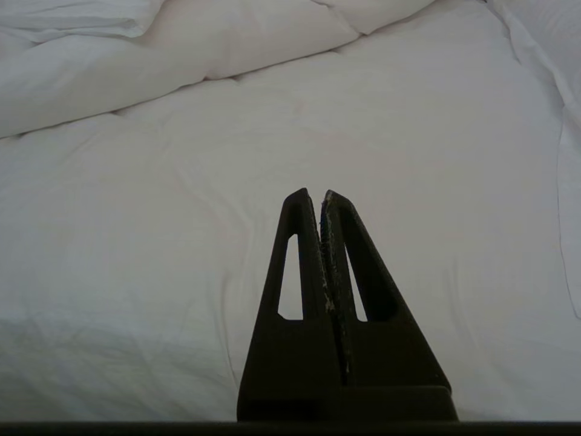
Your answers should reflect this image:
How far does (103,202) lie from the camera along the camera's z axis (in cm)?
40.5

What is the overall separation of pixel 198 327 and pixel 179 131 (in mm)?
280

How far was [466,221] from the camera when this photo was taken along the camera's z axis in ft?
1.240

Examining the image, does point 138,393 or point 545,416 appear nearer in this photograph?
point 545,416

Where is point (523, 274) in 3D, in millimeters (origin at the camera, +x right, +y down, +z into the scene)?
(197, 48, 332)

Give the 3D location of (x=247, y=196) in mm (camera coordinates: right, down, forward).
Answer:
(-45, -22, 410)

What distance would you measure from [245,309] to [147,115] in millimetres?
338

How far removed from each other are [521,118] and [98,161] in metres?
0.531

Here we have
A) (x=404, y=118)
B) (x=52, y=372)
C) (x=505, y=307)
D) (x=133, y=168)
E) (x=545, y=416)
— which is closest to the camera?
(x=545, y=416)

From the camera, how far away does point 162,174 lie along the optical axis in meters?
0.437

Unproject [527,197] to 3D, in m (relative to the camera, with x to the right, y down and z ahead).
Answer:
(0.241, -0.021, 0.399)

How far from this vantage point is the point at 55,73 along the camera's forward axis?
474 mm

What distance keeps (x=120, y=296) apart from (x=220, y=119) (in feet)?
0.914

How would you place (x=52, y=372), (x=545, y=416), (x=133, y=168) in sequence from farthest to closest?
(x=133, y=168), (x=52, y=372), (x=545, y=416)

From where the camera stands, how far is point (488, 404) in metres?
0.275

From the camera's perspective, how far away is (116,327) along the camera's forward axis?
12.76 inches

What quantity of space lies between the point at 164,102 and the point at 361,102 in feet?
0.908

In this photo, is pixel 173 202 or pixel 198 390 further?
pixel 173 202

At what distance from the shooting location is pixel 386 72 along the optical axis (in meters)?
0.624

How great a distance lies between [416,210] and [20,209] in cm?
40.1

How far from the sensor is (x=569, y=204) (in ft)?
1.260

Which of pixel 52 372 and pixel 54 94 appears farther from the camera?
pixel 54 94

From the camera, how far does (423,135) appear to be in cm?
48.9
